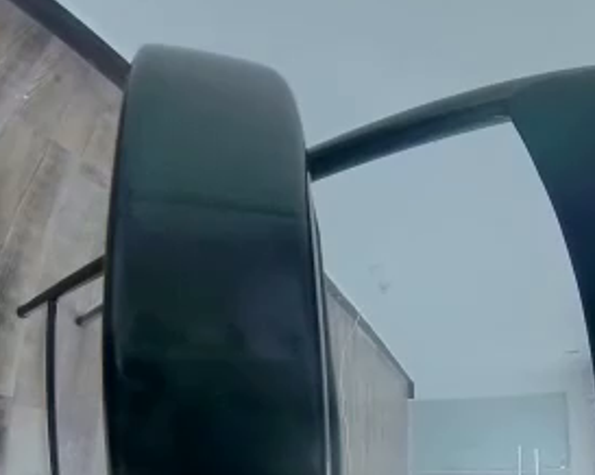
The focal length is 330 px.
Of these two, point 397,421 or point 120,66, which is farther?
point 397,421

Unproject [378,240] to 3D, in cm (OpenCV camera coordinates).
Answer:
(36.3, 0.7, 151.6)

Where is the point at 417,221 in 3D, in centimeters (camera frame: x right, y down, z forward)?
(49.2, -8.1, 138.0)

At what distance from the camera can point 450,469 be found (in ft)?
10.584

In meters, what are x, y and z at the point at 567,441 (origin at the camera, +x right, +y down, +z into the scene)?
(3.359, 2.125, 2.871)

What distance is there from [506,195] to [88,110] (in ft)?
4.440

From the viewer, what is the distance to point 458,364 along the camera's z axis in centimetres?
322.1

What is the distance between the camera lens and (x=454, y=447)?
338.1 centimetres

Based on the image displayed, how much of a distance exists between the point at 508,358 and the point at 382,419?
144.8 centimetres

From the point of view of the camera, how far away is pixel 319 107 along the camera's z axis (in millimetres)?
985

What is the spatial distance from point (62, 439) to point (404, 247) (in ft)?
4.863

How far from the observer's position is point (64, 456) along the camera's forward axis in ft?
1.488

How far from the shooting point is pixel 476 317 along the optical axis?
6.990 ft

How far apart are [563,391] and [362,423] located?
3.129 metres

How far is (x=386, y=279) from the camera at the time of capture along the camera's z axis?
1824mm

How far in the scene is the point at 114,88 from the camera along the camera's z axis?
85.2 cm

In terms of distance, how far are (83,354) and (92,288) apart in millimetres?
146

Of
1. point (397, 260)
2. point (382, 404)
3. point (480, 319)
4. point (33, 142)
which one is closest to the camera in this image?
point (33, 142)

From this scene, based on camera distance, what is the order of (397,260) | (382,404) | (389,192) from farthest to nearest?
(382,404) > (397,260) > (389,192)

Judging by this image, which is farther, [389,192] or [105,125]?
[389,192]

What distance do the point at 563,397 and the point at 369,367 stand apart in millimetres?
2958

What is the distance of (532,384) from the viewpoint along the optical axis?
347.4 centimetres
